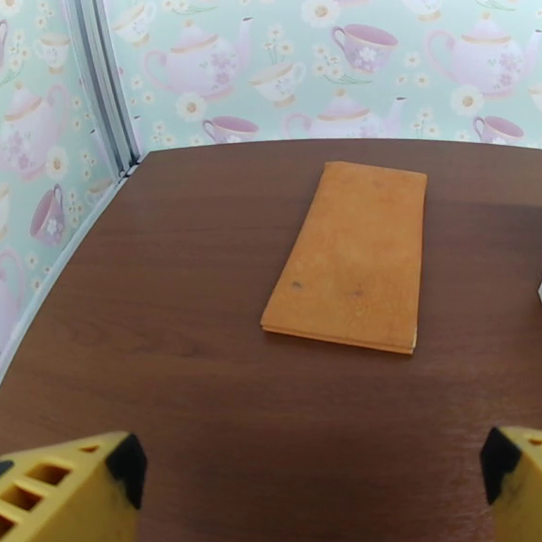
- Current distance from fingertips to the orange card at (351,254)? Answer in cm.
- 17.3 centimeters
